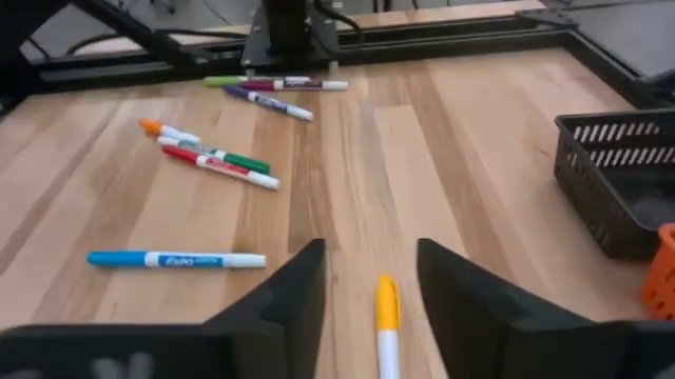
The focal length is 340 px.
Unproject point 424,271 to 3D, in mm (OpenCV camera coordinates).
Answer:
(24, 23, 96)

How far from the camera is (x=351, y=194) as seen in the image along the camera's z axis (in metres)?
0.296

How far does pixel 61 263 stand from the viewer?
264 mm

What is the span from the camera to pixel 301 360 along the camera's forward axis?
6.9cm

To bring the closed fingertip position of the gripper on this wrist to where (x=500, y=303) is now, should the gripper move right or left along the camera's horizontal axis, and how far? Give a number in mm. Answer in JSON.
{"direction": "right", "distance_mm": 20}

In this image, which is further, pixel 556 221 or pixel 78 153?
pixel 78 153

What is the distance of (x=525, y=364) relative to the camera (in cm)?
5.3

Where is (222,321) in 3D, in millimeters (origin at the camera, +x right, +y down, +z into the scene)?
(-20, 22, 58)

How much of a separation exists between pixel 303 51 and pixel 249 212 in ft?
0.818

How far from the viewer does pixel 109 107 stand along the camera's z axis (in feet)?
1.374

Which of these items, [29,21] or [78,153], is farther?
[78,153]

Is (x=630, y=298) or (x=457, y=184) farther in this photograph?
(x=457, y=184)

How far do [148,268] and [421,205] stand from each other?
21.8 centimetres

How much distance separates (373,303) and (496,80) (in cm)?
31.9

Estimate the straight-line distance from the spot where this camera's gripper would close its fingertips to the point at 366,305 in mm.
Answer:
130

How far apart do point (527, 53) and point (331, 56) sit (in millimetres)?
258

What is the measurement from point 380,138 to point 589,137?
0.175m

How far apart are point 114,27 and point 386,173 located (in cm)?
36.8

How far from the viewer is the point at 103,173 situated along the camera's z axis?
0.335 metres

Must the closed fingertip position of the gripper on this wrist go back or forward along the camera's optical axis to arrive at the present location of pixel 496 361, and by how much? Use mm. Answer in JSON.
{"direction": "back", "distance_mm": 47}

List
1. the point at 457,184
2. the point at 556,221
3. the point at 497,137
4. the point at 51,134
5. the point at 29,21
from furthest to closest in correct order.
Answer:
the point at 51,134 → the point at 497,137 → the point at 457,184 → the point at 556,221 → the point at 29,21

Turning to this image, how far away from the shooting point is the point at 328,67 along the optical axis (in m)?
0.441

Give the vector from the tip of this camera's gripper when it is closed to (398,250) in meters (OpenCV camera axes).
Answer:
(0.034, 0.025, 0.145)

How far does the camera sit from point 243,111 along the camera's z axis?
39.5 centimetres

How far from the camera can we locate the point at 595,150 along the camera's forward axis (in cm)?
27.7

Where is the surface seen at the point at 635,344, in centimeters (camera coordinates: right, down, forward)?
(3.1, 1.6, 3.6)

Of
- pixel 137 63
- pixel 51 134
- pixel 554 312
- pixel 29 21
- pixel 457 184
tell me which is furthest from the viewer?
pixel 137 63
